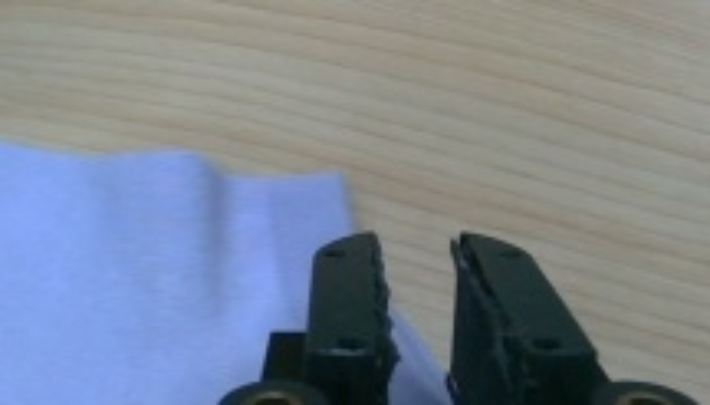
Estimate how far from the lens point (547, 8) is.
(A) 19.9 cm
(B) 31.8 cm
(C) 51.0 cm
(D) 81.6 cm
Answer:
A
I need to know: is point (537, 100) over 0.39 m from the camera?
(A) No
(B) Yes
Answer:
A
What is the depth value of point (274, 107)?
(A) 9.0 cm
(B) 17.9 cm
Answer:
B
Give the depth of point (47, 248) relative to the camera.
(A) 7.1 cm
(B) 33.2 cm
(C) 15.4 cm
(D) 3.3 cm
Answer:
C
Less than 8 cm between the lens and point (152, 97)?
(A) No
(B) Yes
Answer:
A
